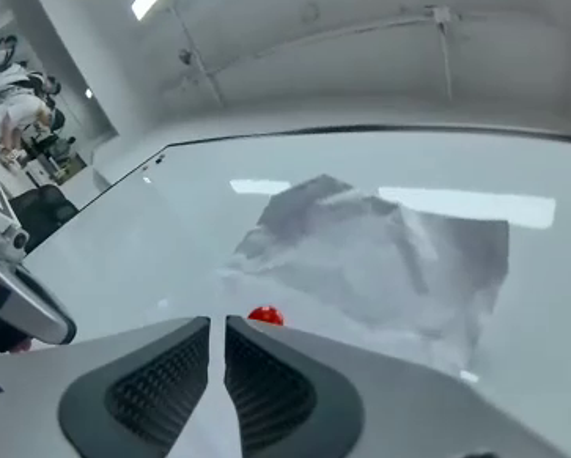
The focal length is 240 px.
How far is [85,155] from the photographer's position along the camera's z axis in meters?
3.036

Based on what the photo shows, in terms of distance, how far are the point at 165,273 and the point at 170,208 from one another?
0.180 meters

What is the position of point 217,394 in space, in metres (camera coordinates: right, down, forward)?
(-0.041, 0.117, 0.147)

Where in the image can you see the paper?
[392, 254]

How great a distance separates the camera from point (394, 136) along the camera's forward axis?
1.105 feet

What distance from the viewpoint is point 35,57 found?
200.6 centimetres

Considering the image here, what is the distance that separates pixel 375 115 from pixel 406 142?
1.254 meters

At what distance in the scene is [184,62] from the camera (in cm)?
209.7

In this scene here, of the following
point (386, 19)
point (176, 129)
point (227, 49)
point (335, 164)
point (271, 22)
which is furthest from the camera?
point (176, 129)

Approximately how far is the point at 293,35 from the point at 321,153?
6.357 feet

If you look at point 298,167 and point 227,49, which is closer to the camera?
point 298,167

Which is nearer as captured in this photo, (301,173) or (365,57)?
(301,173)

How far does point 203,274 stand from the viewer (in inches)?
9.67

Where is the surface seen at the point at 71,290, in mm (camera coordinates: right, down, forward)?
(-350, 117, 295)

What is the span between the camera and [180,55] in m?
2.069

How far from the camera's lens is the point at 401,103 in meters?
1.399

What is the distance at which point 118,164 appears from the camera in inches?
97.62

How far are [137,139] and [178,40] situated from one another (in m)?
1.861
